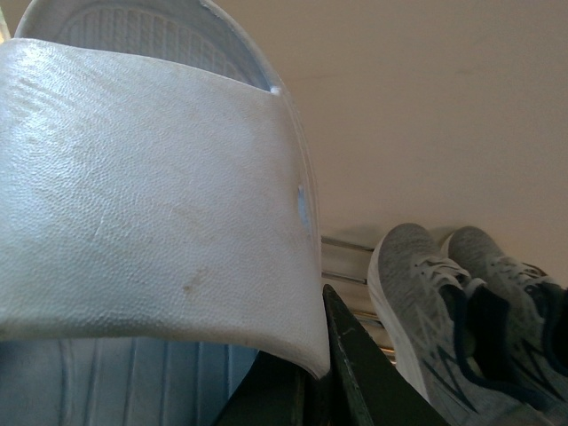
> Distance of the spot at (x=363, y=329) from camera < 20 centimeters? Reply YES or NO.
YES
> What distance is there between the spot at (x=373, y=382) and the white slide located at (x=152, y=204)? Answer in a sentence.
Measured in 3D, the distance from the spot at (x=373, y=382) to the white slide located at (x=152, y=204) is 5.0 centimeters.
> Which is closer to where the photo was taken from, the spot at (x=308, y=379) or the spot at (x=368, y=231)? Answer in a sentence.
From the camera's viewpoint, the closer of the spot at (x=308, y=379) and the spot at (x=368, y=231) is the spot at (x=308, y=379).
